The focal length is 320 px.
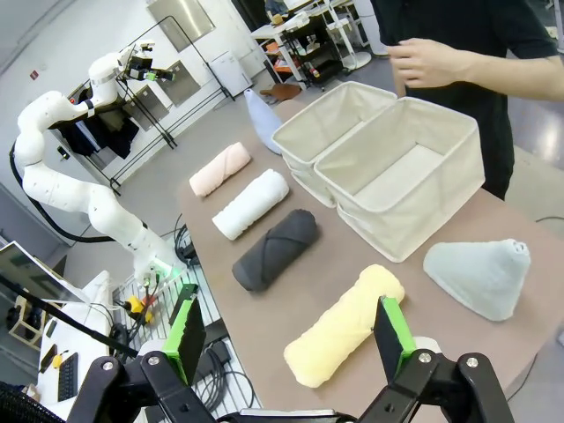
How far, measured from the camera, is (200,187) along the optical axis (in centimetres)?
102.1

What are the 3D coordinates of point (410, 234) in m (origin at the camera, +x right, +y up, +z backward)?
(0.224, -0.028, -0.532)

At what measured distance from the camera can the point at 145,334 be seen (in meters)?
0.99

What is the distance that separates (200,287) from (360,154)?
2.172 ft

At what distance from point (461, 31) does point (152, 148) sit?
174.25 inches

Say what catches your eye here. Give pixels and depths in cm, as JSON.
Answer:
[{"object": "yellow roll", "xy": [345, 324], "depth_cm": 46.8}, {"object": "teal-grey triangle", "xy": [480, 275], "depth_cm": 35.9}]

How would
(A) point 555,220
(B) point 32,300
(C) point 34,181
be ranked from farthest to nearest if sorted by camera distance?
(A) point 555,220 > (C) point 34,181 > (B) point 32,300

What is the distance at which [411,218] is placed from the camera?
50.6 centimetres

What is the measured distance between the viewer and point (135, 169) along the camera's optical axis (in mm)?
4273

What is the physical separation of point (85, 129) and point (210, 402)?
4056 mm

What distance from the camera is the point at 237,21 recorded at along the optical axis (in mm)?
3867

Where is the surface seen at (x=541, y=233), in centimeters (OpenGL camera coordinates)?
(46.8, -2.5, -44.2)

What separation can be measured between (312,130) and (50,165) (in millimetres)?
4281

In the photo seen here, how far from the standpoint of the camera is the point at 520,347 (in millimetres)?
359

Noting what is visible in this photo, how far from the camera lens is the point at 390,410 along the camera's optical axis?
7.3 centimetres

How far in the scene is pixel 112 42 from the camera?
326.2 cm

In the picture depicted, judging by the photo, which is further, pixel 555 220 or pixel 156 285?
pixel 555 220

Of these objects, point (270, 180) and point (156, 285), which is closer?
point (270, 180)
